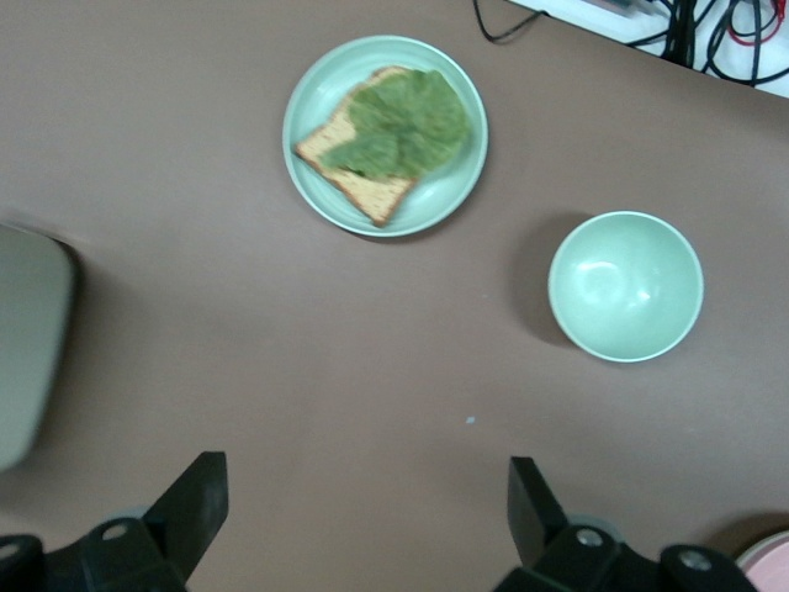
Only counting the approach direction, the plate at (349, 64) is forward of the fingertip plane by 34.2 centimetres.
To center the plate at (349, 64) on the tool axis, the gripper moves 4.0 centimetres left and 27.3 centimetres up.
